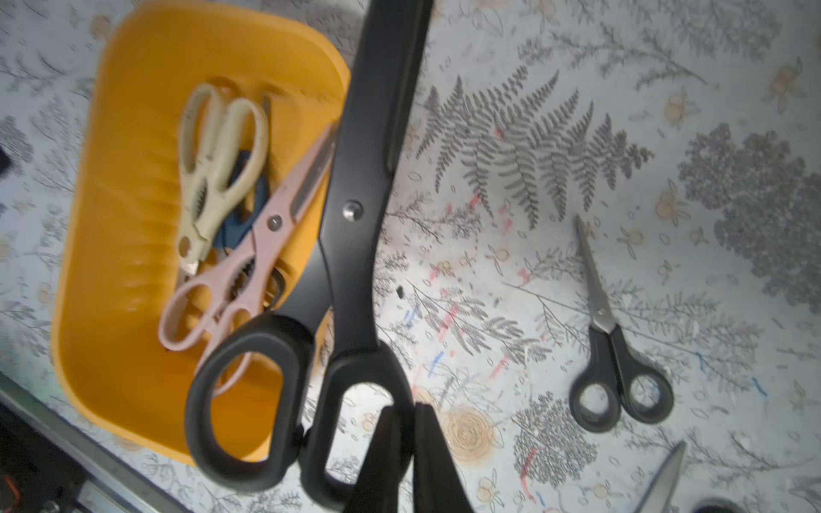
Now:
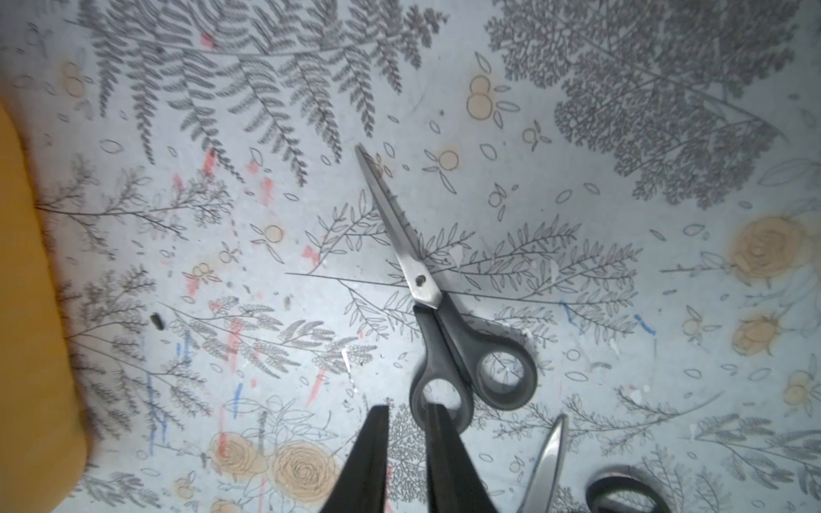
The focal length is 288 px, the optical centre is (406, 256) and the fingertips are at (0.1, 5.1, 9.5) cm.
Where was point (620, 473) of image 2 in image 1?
[723, 505]
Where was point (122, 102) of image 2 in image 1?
[432, 154]
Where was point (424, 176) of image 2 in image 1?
[616, 243]
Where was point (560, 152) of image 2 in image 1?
[714, 251]
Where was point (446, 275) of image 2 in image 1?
[616, 312]
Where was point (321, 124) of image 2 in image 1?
[556, 196]
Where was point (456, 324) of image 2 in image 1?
[622, 349]
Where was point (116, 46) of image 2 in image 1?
[441, 123]
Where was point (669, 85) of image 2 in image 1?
[797, 227]
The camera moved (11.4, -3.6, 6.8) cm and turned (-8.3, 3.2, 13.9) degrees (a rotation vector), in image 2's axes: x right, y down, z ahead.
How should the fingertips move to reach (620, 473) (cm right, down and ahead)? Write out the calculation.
Same point in image 1: (723, 505)
Lens distortion: small
Without the rotation = (723, 505) rotated by (8.3, -3.2, -13.9) degrees = (704, 362)
Parallax in y = 362 - 473 = -111 px
Pixels from centre = 362 - 256 = 106 px
Depth = (focal length · move down - pixels from centre · move ahead) / parallax = (288 · (-3.6) - 106 · 6.8) / (-111) = (-1036.8 - 720.8) / (-111) = -1757.6 / (-111) = 15.8 cm
Right of the camera ≈ 11.8 cm
Down from the camera ≈ 11.1 cm
Offset = (right, down, depth) - fingertips = (11.8, 11.1, 15.8) - (0.1, 5.1, 9.5) = (11.7, 6.0, 6.3) cm
Between the fingers? no
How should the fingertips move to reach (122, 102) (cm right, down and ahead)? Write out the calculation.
Same point in image 1: (432, 154)
Lens distortion: small
Without the rotation = (432, 154) rotated by (8.3, -3.2, -13.9) degrees = (385, 103)
Parallax in x = 385 - 122 = 263 px
Pixels from centre = 385 - 406 = -21 px
Depth = (focal length · move right - pixels from centre · move ahead) / parallax = (288 · 11.4 - (-21) · 6.8) / 263 = (3283.2 - (-142.8)) / 263 = 3426 / 263 = 13.0 cm
Right of the camera ≈ -12.9 cm
Down from the camera ≈ -6.5 cm
Offset = (right, down, depth) - fingertips = (-12.9, -6.5, 13.0) - (0.1, 5.1, 9.5) = (-13.0, -11.6, 3.5) cm
Between the fingers? no
